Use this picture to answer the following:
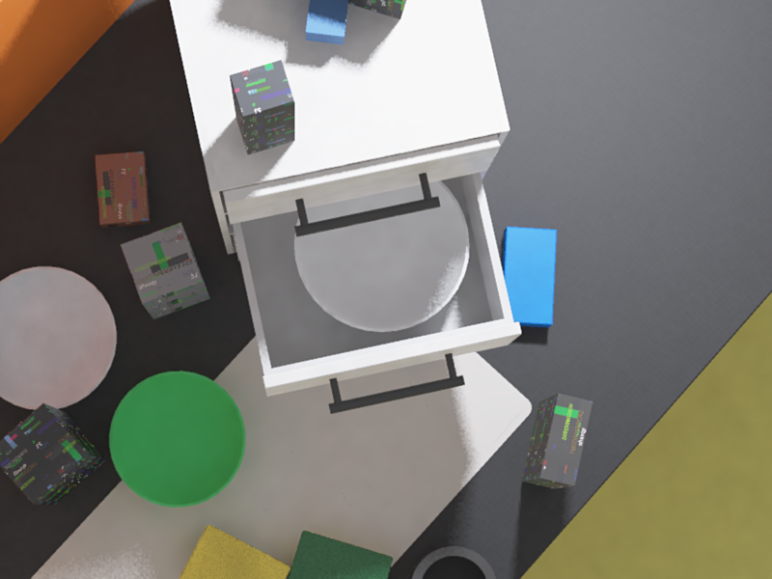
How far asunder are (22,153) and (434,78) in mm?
653

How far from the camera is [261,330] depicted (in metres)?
2.19

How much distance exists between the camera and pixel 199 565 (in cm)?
240.2

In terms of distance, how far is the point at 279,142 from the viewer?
1.99m

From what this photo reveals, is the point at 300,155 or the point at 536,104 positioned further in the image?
the point at 536,104

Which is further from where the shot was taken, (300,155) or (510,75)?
(510,75)

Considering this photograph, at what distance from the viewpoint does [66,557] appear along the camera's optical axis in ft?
7.99

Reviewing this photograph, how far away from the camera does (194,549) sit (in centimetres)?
240.5

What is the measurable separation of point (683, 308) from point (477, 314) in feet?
1.00

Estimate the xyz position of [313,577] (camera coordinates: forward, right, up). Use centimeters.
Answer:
(241.5, -8.1, -32.1)

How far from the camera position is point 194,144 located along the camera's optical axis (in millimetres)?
2491

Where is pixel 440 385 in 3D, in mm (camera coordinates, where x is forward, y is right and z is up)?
(2228, 56, -99)

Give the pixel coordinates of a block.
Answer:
(530, 274)

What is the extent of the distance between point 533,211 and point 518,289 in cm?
10.3

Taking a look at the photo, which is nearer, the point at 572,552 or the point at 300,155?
the point at 300,155

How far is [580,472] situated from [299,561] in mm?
336

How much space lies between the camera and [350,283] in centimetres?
230.7

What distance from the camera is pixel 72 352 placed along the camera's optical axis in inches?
96.74
